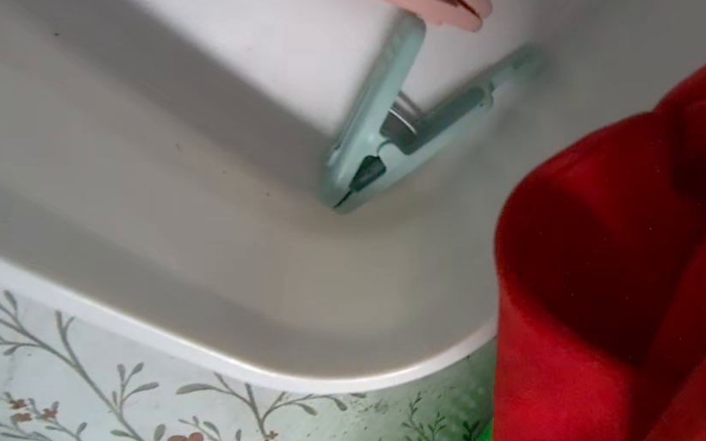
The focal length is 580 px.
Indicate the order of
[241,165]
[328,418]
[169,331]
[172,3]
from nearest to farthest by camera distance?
[169,331] → [172,3] → [241,165] → [328,418]

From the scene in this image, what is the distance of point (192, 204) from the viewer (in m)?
0.167

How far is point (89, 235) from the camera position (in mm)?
138

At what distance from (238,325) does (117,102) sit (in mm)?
63

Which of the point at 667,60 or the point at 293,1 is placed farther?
the point at 293,1

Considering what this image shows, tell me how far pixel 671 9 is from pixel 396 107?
8.5 cm

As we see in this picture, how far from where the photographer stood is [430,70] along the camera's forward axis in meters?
0.177

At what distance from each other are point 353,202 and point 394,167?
0.017 metres

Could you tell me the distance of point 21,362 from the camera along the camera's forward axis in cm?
21.4

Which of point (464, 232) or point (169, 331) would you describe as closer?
point (169, 331)

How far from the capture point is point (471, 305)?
6.01 inches

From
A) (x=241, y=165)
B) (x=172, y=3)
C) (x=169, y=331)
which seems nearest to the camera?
(x=169, y=331)

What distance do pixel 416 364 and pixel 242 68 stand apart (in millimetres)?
88

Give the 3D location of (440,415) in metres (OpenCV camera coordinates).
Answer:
(0.039, 0.081, 0.256)

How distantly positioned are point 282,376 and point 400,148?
0.071 meters

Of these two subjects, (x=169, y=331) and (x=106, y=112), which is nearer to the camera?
(x=169, y=331)

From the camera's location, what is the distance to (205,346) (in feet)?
0.453

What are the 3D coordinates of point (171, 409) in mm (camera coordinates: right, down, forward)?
(-59, 63, 231)

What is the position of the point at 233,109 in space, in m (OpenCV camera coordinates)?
(-0.030, -0.028, 0.179)

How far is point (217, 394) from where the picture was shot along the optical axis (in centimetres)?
23.1

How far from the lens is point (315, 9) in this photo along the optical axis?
0.167m

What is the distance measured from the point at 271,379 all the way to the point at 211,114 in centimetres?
7.3

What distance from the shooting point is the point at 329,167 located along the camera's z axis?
18.7 centimetres
